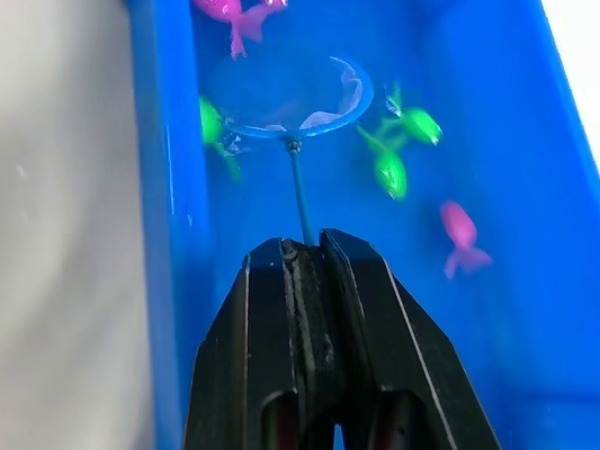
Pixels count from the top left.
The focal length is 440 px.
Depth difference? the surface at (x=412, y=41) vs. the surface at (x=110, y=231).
3.7 inches
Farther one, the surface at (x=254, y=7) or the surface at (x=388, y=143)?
the surface at (x=388, y=143)
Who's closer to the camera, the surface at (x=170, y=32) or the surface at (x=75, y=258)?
the surface at (x=170, y=32)
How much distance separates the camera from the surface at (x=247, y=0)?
7.8 inches
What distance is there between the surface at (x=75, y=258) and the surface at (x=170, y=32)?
3.4 inches
